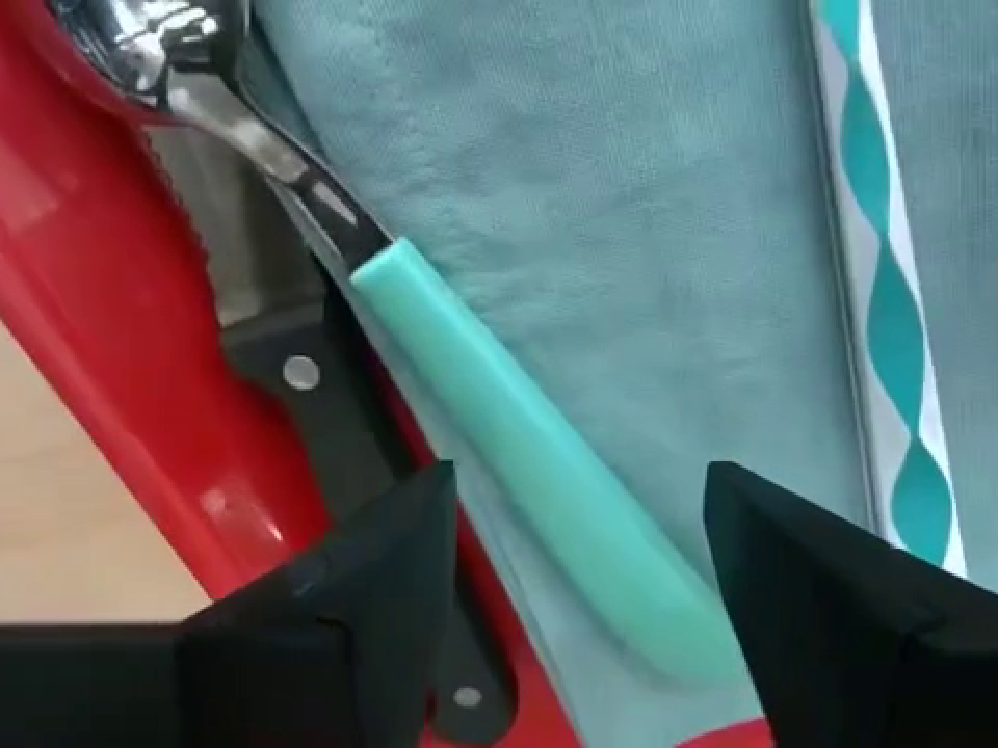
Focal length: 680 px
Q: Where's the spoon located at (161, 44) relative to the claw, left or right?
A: left
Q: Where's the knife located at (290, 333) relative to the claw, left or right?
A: left
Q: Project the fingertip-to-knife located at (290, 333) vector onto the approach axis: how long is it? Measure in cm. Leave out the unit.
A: 0.7
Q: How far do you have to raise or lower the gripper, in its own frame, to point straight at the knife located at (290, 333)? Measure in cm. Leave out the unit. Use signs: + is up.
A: 2.6
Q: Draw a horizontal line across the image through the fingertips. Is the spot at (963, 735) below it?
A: yes
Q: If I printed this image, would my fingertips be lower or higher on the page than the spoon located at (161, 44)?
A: lower
